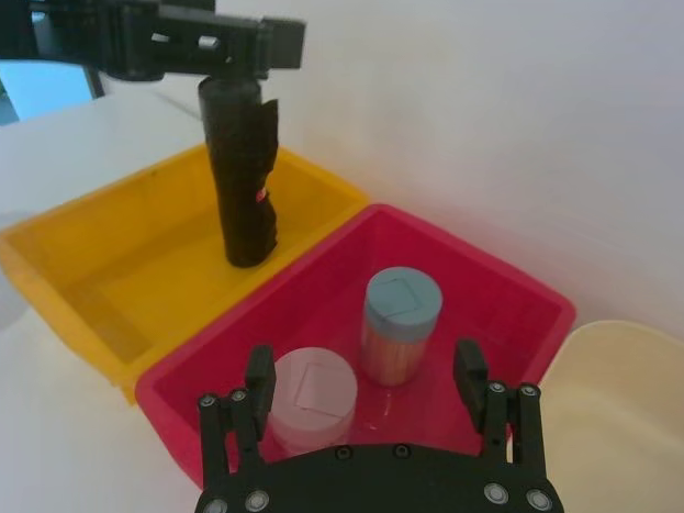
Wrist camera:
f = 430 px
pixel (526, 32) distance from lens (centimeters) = 31.1
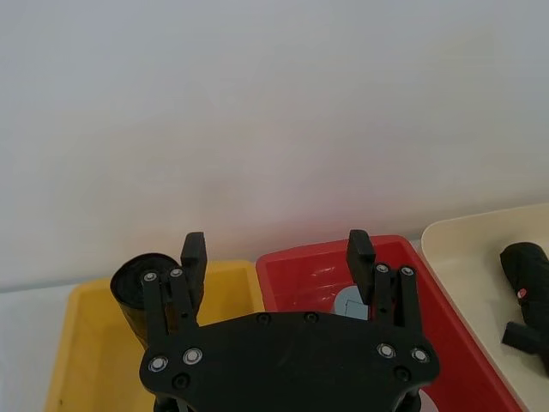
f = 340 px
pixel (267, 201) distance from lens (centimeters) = 39.5
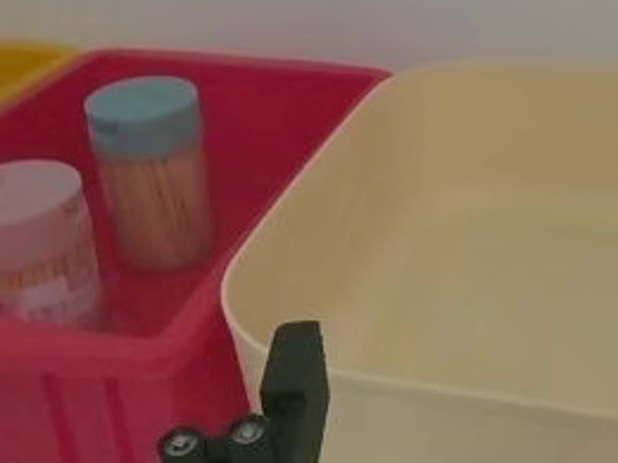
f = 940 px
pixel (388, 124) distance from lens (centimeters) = 44.4
